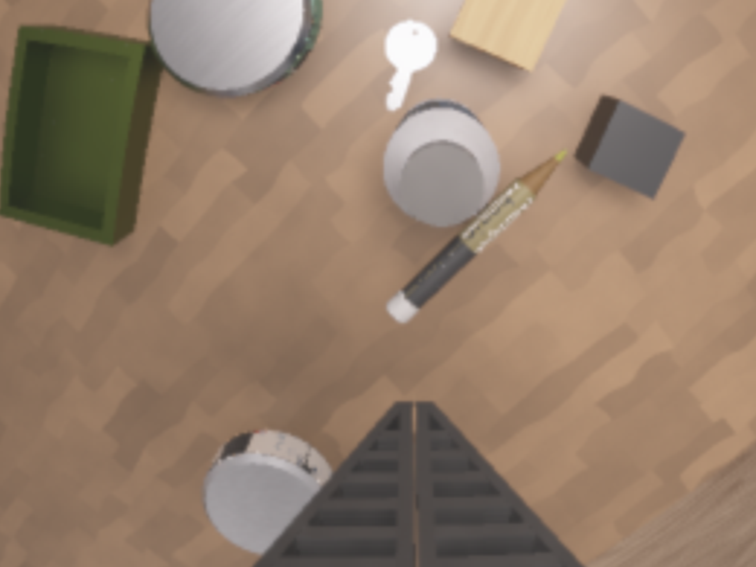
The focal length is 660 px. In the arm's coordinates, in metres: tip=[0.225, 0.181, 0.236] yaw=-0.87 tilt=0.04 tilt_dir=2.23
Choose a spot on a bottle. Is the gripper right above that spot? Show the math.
Bottle: at (440, 167)
Where the gripper would land: (426, 209)
Error right in the picture ≈ 0.006 m
Error up in the picture ≈ 0.043 m
Picture right, in the arm's axes = (cos(yaw), sin(yaw)) = (cos(-0.87), sin(-0.87)) = (0.645, -0.764)
Picture up, in the arm's axes = (-sin(yaw), cos(yaw)) = (0.764, 0.645)
Move = error right × picture right + error up × picture up = 0.006 × (0.645, -0.764) + 0.043 × (0.764, 0.645) = (0.037, 0.023) m
Target = tip + move = (0.225, 0.181) + (0.037, 0.023) = (0.262, 0.204) m
Distance to move = √(0.037² + 0.023²) = 0.044 m
Lined up (within 0.02 m)? 0.044 ≥ 0.02, so no
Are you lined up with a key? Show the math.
Key: at (408, 56)
Where the gripper would land: (426, 209)
Error right in the picture ≈ -0.009 m
Error up in the picture ≈ 0.082 m
Picture right, in the arm's axes = (cos(yaw), sin(yaw)) = (cos(-0.87), sin(-0.87)) = (0.645, -0.764)
Picture up, in the arm's axes = (-sin(yaw), cos(yaw)) = (0.764, 0.645)
Move = error right × picture right + error up × picture up = -0.009 × (0.645, -0.764) + 0.082 × (0.764, 0.645) = (0.057, 0.060) m
Target = tip + move = (0.225, 0.181) + (0.057, 0.060) = (0.282, 0.241) m
Distance to move = √(0.057² + 0.060²) = 0.083 m
Lined up (within 0.02 m)? 0.083 ≥ 0.02, so no
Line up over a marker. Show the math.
Marker: at (472, 239)
Where the gripper would land: (426, 209)
Error right in the picture ≈ 0.024 m
Error up in the picture ≈ -0.012 m
Picture right, in the arm's axes = (cos(yaw), sin(yaw)) = (cos(-0.87), sin(-0.87)) = (0.645, -0.764)
Picture up, in the arm's axes = (-sin(yaw), cos(yaw)) = (0.764, 0.645)
Move = error right × picture right + error up × picture up = 0.024 × (0.645, -0.764) + (-0.012) × (0.764, 0.645) = (0.006, -0.026) m
Target = tip + move = (0.225, 0.181) + (0.006, -0.026) = (0.231, 0.155) m
Distance to move = √(0.006² + (-0.026)²) = 0.027 m
Lined up to begin with (within 0.02 m)? 0.027 ≥ 0.02, so no
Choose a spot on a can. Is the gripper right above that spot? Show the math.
Can: at (234, 13)
Where the gripper would land: (426, 209)
Error right in the picture ≈ -0.089 m
Error up in the picture ≈ 0.108 m
Picture right, in the arm's axes = (cos(yaw), sin(yaw)) = (cos(-0.87), sin(-0.87)) = (0.645, -0.764)
Picture up, in the arm's axes = (-sin(yaw), cos(yaw)) = (0.764, 0.645)
Move = error right × picture right + error up × picture up = -0.089 × (0.645, -0.764) + 0.108 × (0.764, 0.645) = (0.025, 0.138) m
Target = tip + move = (0.225, 0.181) + (0.025, 0.138) = (0.250, 0.319) m
Distance to move = √(0.025² + 0.138²) = 0.140 m
Lined up (within 0.02 m)? 0.140 ≥ 0.02, so no
